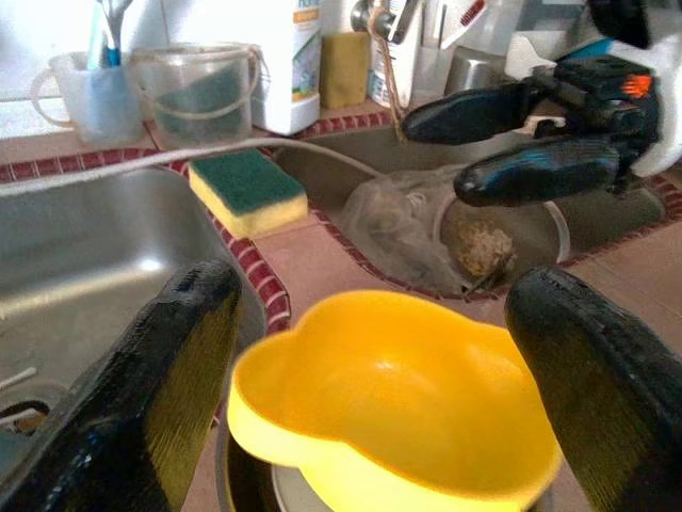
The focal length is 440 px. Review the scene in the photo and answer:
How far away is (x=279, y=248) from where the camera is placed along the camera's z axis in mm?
342

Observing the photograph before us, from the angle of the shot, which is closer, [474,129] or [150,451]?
[150,451]

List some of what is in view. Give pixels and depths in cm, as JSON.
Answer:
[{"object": "bowl", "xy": [391, 403], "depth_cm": 20.9}]

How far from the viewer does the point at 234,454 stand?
190 millimetres

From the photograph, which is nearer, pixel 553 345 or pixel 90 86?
pixel 553 345

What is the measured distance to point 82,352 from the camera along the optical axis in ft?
1.42

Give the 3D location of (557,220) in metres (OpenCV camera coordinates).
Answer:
(0.285, -0.045, 0.558)

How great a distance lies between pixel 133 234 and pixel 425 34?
46.0cm

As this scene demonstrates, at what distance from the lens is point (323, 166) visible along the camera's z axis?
0.55 m

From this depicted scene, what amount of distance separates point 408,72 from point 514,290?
55.0 centimetres

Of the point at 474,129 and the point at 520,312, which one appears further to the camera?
the point at 474,129

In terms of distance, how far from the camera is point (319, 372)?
201mm

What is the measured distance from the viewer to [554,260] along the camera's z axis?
1.842 feet

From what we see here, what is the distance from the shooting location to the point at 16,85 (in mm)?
427

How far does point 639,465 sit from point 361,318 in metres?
0.16

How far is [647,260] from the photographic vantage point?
1.212 feet

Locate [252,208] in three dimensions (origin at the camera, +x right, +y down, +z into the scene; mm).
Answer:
(-72, -37, 345)

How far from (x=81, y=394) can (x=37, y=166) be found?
44.8 cm
